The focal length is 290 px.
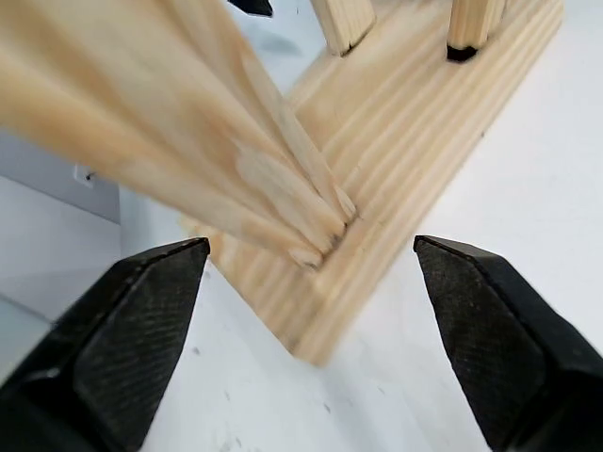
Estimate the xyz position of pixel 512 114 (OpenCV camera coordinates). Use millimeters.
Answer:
(112, -66, 157)

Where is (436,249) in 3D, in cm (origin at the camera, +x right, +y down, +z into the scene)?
(3.9, 0.4, 8.7)

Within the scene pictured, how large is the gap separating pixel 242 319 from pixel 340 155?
4.87 inches

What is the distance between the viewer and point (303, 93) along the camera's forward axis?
0.24 m

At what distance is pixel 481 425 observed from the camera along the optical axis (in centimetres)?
6.5

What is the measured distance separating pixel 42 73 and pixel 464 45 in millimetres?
210

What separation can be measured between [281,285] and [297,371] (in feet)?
0.15

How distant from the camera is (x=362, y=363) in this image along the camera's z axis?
0.14 metres

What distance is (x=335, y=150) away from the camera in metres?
0.20

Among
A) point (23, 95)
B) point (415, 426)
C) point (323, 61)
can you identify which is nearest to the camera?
point (23, 95)

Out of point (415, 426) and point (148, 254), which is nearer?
point (148, 254)

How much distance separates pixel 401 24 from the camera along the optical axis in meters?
0.23

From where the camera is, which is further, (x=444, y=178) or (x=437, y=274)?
(x=444, y=178)

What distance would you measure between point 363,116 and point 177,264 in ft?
0.55

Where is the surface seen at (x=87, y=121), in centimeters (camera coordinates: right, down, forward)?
(-5.2, -2.6, 6.7)

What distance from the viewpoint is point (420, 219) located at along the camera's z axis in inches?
6.12

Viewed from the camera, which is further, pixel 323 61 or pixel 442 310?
pixel 323 61

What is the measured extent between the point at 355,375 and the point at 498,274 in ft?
0.31

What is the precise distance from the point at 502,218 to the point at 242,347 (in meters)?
0.15

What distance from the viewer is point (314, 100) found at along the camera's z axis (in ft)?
0.76

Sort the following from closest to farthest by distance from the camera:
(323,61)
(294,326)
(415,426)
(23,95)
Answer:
1. (23,95)
2. (415,426)
3. (294,326)
4. (323,61)

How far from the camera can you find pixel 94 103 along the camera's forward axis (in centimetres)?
6.7

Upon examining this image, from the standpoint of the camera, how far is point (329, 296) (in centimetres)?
15.2
